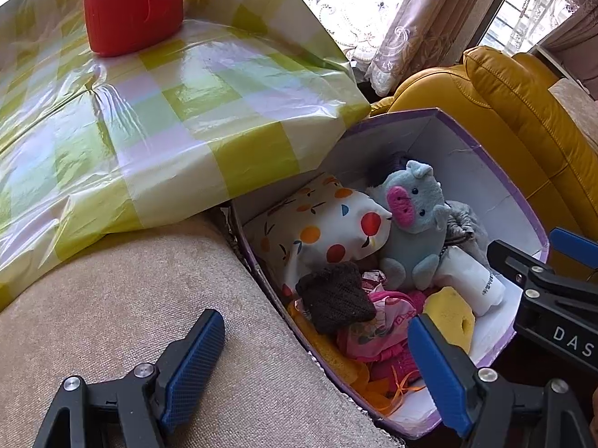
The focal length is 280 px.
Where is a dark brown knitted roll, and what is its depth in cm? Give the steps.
Pixel: (333, 296)
Endpoints: (322, 268), (346, 325)
Apparent size = √((346 − 322)² + (325 − 268)²) = 62 px
Actual size ≈ 4.5 cm
Distance from the camera = focal length × actual size ÷ apparent size = 280 × 4.5 ÷ 62 = 20.3 cm
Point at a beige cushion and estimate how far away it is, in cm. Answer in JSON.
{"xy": [270, 432], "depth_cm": 8.3}
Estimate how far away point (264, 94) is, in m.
0.213
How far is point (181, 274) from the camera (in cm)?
12.5
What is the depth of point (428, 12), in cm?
74.5
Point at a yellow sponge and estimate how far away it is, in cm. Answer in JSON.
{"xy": [445, 307], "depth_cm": 23.3}
